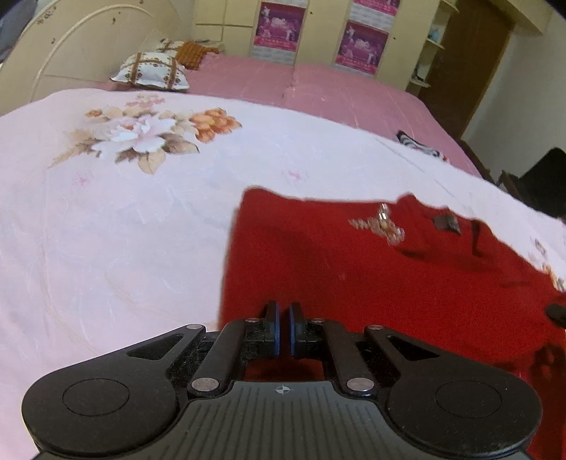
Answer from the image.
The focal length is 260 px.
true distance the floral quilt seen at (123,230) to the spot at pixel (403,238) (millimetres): 252
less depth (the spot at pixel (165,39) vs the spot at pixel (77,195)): spot at pixel (77,195)
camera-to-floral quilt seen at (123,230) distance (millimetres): 188
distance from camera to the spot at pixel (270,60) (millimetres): 1938
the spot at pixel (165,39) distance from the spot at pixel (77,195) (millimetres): 1858
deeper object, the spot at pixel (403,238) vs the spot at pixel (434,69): spot at pixel (434,69)
